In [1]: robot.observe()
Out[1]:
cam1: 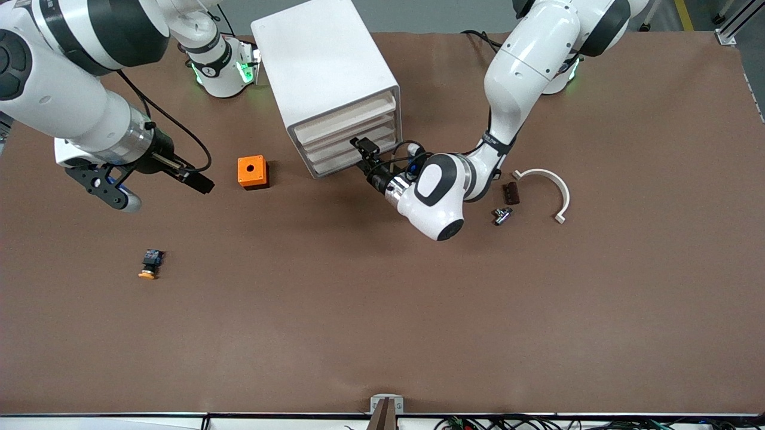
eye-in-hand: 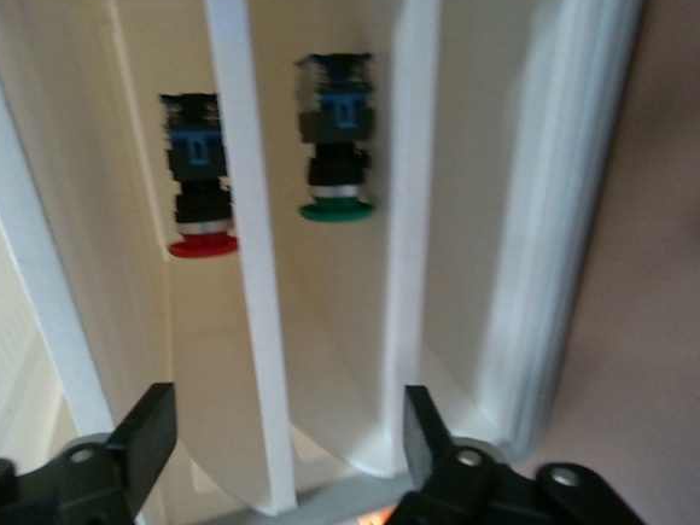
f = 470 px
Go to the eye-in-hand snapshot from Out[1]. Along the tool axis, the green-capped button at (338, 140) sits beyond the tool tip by 6.7 cm.
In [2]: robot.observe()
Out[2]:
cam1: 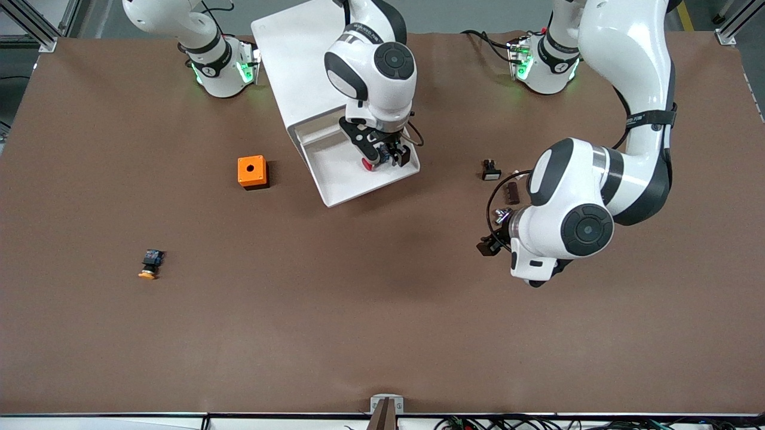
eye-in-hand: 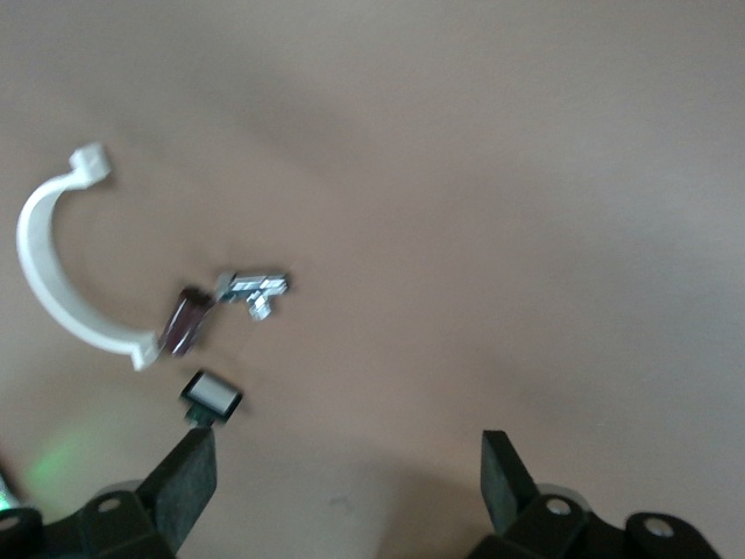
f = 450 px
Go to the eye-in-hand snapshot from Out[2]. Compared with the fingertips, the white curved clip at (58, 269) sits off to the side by 28.8 cm left.
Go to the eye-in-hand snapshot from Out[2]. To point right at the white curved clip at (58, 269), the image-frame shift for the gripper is up.
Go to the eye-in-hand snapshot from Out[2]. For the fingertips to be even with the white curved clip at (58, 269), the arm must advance 26.0 cm.
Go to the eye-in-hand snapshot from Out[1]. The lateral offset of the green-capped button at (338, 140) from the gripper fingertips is 2.0 cm right.
